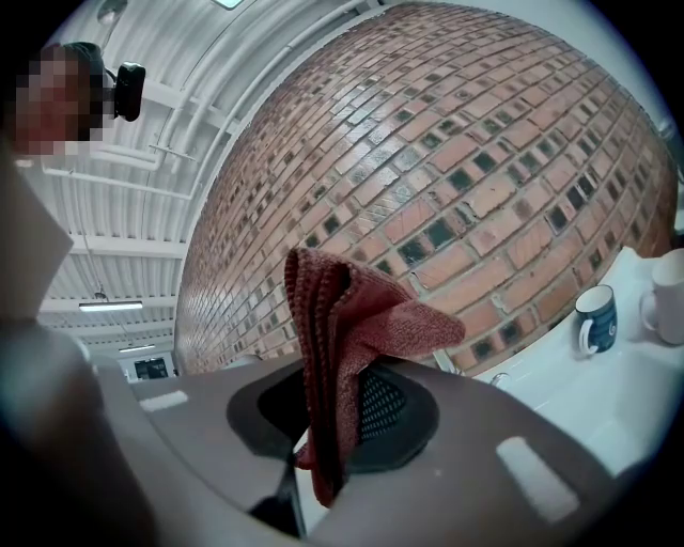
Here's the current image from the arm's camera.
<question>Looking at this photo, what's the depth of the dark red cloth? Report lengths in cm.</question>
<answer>8.7</answer>
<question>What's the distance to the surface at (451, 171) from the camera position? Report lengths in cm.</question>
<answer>27.2</answer>
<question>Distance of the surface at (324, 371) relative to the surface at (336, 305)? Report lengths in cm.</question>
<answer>3.6</answer>
